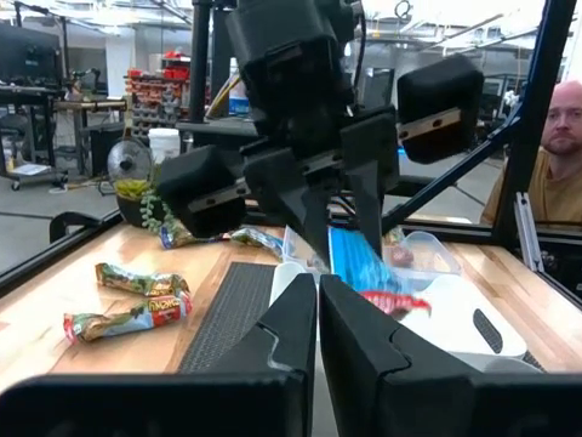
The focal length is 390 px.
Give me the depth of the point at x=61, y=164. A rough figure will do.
Close to 144 inches.

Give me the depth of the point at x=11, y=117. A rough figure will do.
Close to 139 inches.

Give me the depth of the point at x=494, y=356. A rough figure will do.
Close to 11 inches.

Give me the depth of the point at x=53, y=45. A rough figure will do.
Close to 137 inches.

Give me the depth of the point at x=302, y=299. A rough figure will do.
Close to 3 inches.

